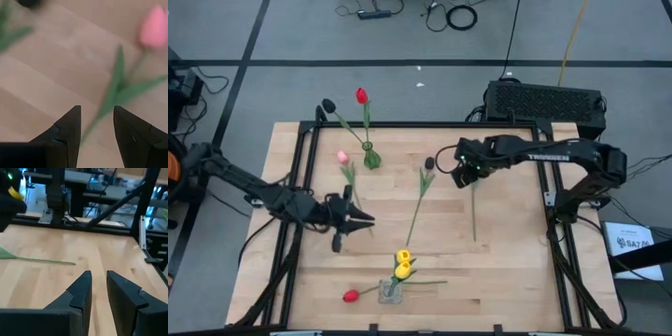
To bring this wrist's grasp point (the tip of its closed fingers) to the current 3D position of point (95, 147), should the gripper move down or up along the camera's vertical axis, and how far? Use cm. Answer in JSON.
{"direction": "down", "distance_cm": 6.9}

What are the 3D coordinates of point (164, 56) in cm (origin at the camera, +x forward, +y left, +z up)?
(19.6, -10.5, 3.6)

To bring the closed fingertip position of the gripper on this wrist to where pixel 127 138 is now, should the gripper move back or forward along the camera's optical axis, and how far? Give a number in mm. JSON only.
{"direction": "back", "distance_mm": 31}

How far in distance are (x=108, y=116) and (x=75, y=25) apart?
0.13 meters

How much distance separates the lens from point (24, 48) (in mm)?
208

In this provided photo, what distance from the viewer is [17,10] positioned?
0.20 meters

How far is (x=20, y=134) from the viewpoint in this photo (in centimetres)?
21.7

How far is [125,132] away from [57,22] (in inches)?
6.76

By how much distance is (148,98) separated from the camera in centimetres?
20.1

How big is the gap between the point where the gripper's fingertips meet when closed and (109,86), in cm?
9.7

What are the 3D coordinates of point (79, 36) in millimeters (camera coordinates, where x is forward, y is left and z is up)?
(201, 5, 64)

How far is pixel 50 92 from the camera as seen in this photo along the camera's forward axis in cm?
21.0

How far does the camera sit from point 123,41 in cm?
19.8

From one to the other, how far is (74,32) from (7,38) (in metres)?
0.09

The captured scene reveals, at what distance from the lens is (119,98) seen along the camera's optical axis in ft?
0.64

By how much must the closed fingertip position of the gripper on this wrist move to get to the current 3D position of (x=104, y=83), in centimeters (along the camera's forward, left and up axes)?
(9.5, -1.7, 2.0)

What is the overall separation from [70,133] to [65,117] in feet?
0.06

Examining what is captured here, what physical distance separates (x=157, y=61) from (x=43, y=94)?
0.16 metres

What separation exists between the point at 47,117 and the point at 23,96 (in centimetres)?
4.4

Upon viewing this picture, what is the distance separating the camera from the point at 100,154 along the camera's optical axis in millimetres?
211

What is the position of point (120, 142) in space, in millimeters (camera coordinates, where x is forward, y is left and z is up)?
(89, -22, -35)

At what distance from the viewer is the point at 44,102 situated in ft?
0.69
